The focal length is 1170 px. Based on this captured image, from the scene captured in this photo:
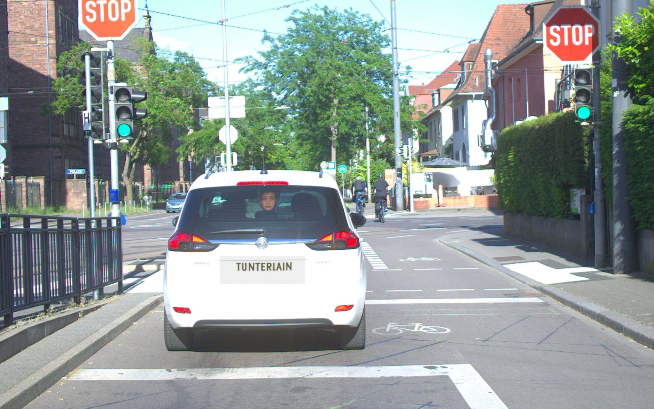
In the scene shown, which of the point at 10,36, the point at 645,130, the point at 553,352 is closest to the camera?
the point at 553,352

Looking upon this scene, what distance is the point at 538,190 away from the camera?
2449 centimetres

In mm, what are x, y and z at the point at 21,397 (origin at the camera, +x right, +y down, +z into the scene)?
(-2043, 1315, 7854)

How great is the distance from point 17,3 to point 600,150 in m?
63.1

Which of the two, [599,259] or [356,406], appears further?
[599,259]

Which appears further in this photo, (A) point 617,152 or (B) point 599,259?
(B) point 599,259

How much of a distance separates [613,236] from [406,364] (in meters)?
10.9

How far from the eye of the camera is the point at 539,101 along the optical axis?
185 feet

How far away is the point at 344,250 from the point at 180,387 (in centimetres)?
180

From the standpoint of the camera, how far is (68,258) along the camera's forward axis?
12130mm

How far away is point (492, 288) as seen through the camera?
16719mm

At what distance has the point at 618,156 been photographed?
17.3 meters

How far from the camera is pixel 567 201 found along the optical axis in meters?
21.9

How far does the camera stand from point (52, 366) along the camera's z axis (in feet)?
30.1

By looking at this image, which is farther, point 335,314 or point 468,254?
point 468,254

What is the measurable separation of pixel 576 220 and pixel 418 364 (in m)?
12.3

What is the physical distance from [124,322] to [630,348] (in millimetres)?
5079

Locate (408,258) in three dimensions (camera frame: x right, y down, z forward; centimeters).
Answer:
(166, 114, 2311)

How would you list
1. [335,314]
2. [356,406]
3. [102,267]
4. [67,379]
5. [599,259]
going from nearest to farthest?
1. [356,406]
2. [67,379]
3. [335,314]
4. [102,267]
5. [599,259]

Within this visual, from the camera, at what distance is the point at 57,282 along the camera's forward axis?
11.5 meters

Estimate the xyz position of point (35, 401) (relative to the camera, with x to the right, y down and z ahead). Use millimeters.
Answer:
(-1984, 1367, 8006)

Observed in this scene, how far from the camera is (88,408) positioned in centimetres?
810

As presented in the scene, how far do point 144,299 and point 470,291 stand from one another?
455 cm
